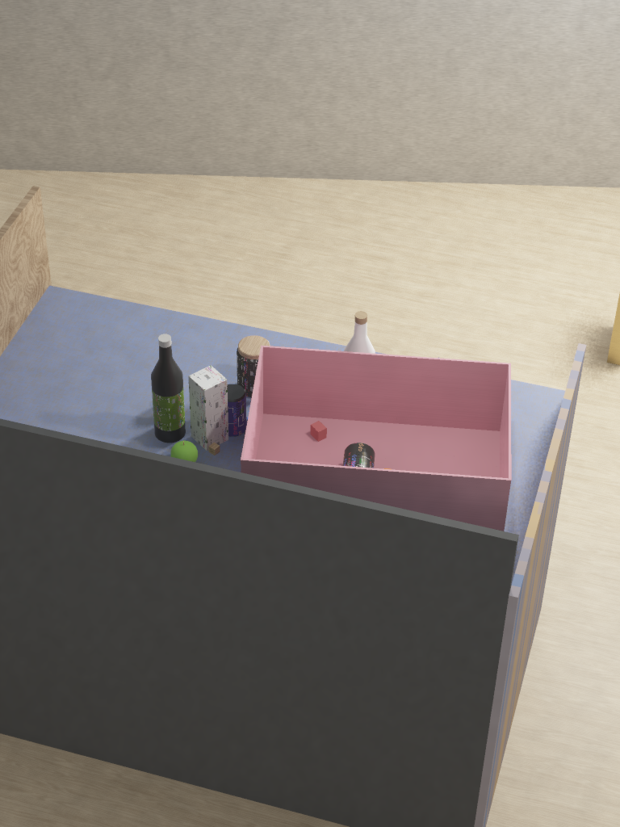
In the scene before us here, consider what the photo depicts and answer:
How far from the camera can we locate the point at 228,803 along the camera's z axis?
4160mm

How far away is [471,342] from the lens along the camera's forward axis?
5.56 metres

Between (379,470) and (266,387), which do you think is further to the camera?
(266,387)

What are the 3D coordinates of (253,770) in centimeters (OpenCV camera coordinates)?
(-14.5, 90.7, 407.9)

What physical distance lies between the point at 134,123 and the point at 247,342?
240.3 centimetres

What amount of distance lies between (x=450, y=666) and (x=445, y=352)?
2090 millimetres

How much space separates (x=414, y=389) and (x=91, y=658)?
1036 millimetres

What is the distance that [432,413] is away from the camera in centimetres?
395.7

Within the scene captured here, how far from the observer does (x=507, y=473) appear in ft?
11.80

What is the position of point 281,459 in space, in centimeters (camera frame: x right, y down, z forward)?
(-6.9, 11.0, 388.9)

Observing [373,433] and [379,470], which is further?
[373,433]

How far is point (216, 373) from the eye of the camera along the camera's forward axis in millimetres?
3823

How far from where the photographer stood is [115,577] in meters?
3.73

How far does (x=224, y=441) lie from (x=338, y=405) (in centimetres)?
29.5

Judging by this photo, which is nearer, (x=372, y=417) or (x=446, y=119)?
(x=372, y=417)

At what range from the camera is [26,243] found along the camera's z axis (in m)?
4.17

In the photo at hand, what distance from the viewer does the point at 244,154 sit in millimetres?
6229
